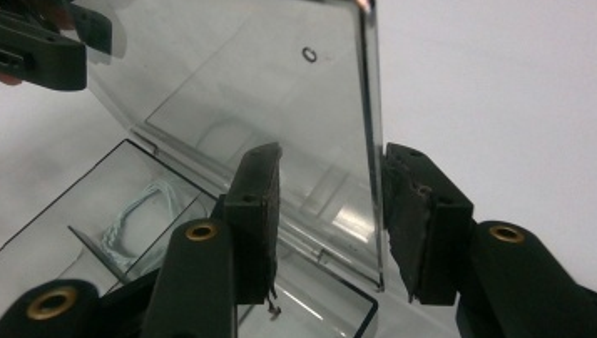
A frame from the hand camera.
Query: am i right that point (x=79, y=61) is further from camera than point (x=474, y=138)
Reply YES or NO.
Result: NO
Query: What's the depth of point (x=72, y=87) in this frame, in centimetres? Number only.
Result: 15.5
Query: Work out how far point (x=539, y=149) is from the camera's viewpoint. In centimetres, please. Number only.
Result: 22.0
